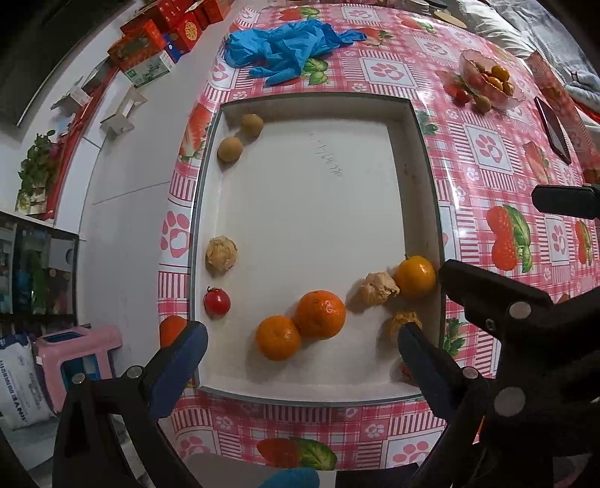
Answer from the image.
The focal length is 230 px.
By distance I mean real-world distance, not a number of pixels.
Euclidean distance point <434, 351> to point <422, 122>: 0.263 metres
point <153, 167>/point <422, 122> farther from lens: point <153, 167>
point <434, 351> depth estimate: 0.078 metres
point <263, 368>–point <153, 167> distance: 1.132 metres
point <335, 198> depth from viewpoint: 0.212 metres
